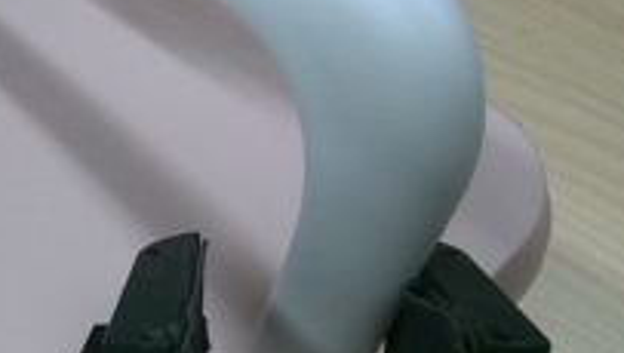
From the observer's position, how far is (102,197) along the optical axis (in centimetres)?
14.8

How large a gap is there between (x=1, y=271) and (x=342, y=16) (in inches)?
4.10

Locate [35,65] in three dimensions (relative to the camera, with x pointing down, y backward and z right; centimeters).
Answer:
(-3.0, -17.5, -7.4)

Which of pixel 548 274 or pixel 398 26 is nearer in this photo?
pixel 398 26

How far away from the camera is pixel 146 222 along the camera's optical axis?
141 mm

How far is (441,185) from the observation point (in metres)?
0.074

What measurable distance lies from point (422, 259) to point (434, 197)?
1.1 cm

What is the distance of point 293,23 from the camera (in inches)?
2.81

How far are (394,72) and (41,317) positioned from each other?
9.2 cm

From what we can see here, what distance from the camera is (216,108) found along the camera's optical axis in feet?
0.536

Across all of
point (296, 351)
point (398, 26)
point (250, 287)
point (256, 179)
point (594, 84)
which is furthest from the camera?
point (594, 84)

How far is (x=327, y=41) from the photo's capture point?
7.1 cm

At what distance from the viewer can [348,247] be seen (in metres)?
0.079

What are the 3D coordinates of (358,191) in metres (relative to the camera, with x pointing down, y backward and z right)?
(0.002, -0.075, 0.005)

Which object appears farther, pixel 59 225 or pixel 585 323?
pixel 585 323

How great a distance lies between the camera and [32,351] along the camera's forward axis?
0.393 feet

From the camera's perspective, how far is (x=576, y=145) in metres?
0.319

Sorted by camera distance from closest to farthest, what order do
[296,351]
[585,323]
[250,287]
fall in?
1. [296,351]
2. [250,287]
3. [585,323]

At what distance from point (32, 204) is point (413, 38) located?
11.3 centimetres

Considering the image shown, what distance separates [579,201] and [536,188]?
0.177 m

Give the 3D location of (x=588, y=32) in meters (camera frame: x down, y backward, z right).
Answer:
(-0.070, -0.354, 0.135)

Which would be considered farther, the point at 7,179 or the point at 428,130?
the point at 7,179

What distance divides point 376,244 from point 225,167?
0.255ft
